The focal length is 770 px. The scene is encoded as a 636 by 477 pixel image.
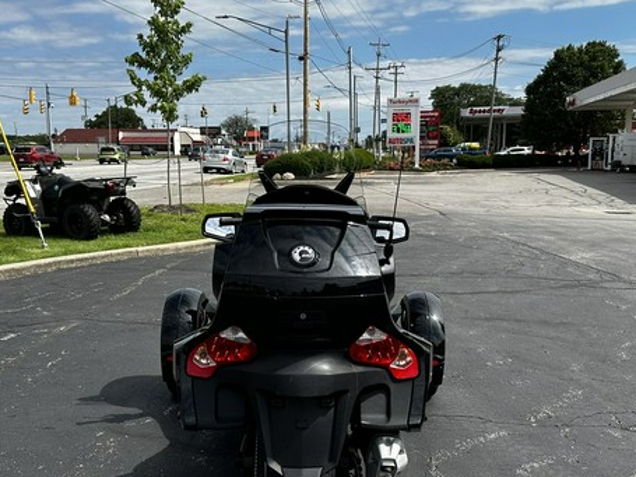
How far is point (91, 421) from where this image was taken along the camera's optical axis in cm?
508

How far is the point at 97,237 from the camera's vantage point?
14.3 meters

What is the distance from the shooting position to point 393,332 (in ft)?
11.6

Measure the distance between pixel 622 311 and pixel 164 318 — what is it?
5.64m

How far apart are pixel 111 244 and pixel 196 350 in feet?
34.3

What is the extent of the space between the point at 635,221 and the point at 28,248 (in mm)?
15120

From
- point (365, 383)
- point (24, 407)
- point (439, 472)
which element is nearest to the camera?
point (365, 383)

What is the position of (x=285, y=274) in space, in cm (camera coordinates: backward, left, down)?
(-346, 14, 17)

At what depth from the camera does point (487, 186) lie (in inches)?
1487

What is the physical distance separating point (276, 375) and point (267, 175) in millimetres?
2203

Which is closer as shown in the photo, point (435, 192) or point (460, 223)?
point (460, 223)

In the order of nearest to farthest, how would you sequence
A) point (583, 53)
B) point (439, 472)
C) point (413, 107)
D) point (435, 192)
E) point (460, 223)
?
point (439, 472) < point (460, 223) < point (435, 192) < point (413, 107) < point (583, 53)

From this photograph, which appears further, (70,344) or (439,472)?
(70,344)

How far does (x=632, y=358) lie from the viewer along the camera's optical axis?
6.81 meters

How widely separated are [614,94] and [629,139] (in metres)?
2.94

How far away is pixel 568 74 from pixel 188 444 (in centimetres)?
6433

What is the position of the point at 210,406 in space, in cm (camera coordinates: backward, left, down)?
(-352, 50, 78)

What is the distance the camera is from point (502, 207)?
84.3ft

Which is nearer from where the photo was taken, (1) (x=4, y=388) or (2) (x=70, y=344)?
(1) (x=4, y=388)

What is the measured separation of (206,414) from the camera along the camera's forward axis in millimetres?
3535

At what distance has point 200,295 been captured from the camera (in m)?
5.40

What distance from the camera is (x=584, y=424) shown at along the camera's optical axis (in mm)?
5131

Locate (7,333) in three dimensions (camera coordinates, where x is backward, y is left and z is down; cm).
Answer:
(-747, 304, 93)
